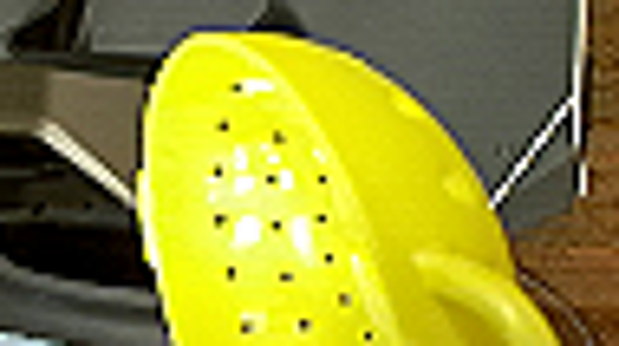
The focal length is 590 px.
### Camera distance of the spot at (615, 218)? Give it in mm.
It's 635 mm away.

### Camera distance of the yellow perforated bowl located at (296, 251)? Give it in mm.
It's 200 mm away.

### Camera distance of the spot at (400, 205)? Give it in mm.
It's 127 mm away.

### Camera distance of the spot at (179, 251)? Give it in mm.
It's 199 mm away.

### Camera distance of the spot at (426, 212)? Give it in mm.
It's 130 mm away.

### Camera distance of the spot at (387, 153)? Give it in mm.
It's 135 mm away.

